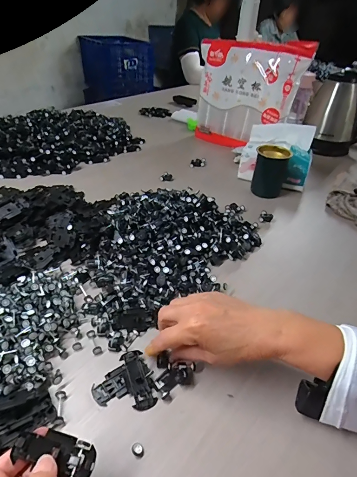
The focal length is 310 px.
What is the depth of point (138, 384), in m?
0.35
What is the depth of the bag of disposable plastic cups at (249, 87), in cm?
90.3
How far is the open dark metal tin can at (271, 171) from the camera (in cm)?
72.9
